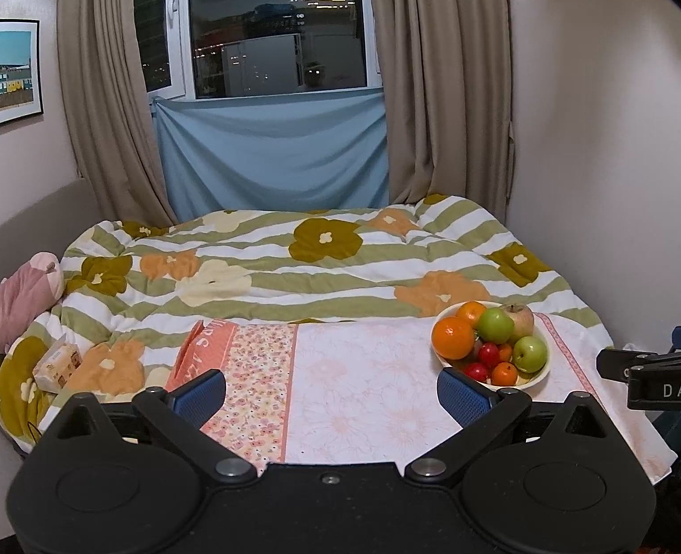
point (163,218) z distance from camera - 1.490 metres
foreground pick, point (417,333) vs point (481,54) - point (417,333)
point (120,276)-point (571,334) closer to camera - point (571,334)
point (498,50) depth estimate - 1.159 metres
point (589,179) z distance from camera - 0.928 metres
Euclidean point (571,334)–point (498,50) - 1.385 metres
